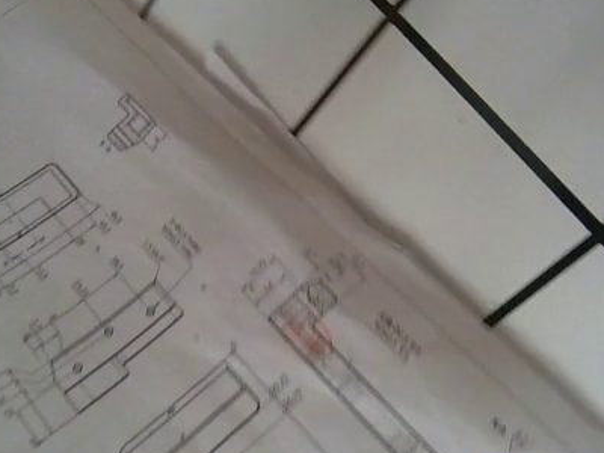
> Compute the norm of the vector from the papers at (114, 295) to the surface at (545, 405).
Roughly 0.154 m in a straight line.
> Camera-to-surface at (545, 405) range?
It's 0.180 m away.
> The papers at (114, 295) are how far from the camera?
Depth: 0.220 m.
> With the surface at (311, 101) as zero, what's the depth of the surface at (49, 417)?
-0.031 m.
